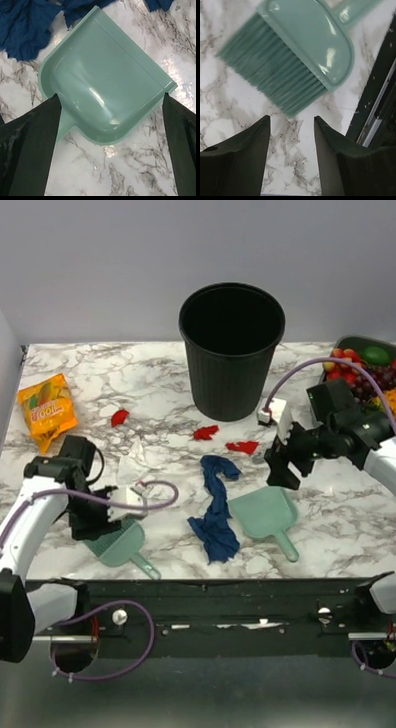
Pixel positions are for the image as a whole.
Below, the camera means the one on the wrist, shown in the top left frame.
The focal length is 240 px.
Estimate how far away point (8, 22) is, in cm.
30.3
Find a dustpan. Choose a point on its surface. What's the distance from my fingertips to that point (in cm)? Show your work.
Where the fingertips would meet: pixel (110, 102), depth ≈ 14.9 cm
Dustpan: pixel (100, 84), depth ≈ 31.3 cm
Ahead = object depth - fingertip depth = 31.3 - 14.9 = 16.4 cm
Right of the fingertips ≈ -2.0 cm
Down from the fingertips ≈ -0.1 cm
Distance = sqrt(ahead^2 + right^2 + down^2) = sqrt(16.4^2 + (-2.0)^2 + (-0.1)^2) = 16.5 cm
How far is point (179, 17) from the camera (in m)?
0.300
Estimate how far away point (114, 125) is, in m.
0.316
